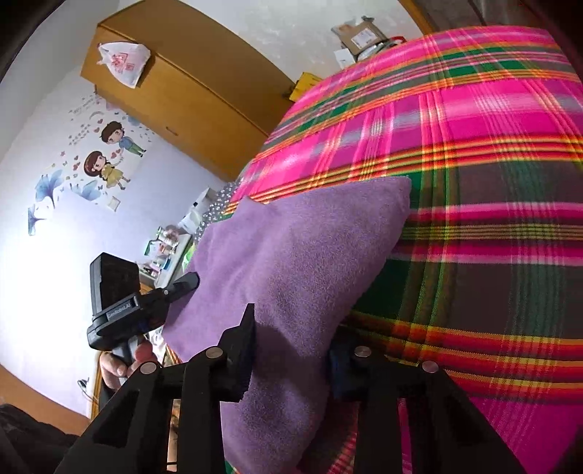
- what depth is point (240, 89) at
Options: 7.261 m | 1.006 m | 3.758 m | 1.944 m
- 1.006 m
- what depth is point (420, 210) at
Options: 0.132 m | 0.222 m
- 0.132 m
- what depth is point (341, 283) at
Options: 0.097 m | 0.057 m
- 0.097 m
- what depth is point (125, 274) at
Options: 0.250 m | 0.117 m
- 0.250 m
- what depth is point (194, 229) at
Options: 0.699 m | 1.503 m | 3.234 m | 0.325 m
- 1.503 m
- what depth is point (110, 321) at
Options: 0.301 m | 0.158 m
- 0.158 m
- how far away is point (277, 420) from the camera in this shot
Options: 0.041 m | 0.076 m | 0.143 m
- 0.076 m
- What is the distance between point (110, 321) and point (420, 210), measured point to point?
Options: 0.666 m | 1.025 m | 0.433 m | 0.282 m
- 0.282 m
